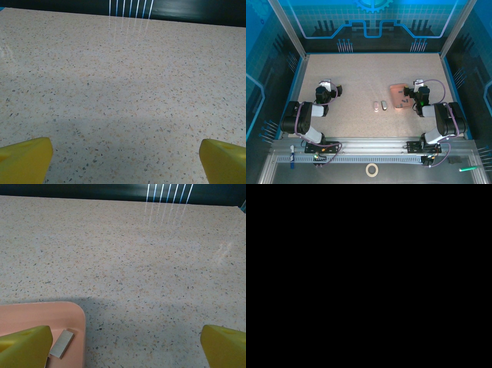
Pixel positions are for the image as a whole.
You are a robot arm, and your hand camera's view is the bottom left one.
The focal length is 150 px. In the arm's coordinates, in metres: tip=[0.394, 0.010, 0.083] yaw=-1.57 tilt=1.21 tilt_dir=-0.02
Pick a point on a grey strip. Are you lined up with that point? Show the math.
Grey strip: at (62, 343)
Spot straight below the gripper: (122, 363)
Offset right in the image ~ -0.062 m
Offset up in the image ~ 0.016 m
Image right, in the arm's axes = (cos(yaw), sin(yaw)) = (cos(-1.57), sin(-1.57)) = (0.001, -1.000)
Image up, in the arm's axes = (-sin(yaw), cos(yaw)) = (1.000, 0.001)
Move = offset right * image right + offset up * image up = -0.062 * (0.001, -1.000) + 0.016 * (1.000, 0.001) = (0.016, 0.062) m
New position = tip + move = (0.394, 0.010) + (0.016, 0.062) = (0.410, 0.072) m
Distance to move = sqrt(0.016**2 + 0.062**2) = 0.064 m
Lined up (within 0.02 m)? 0.064 >= 0.02, so no
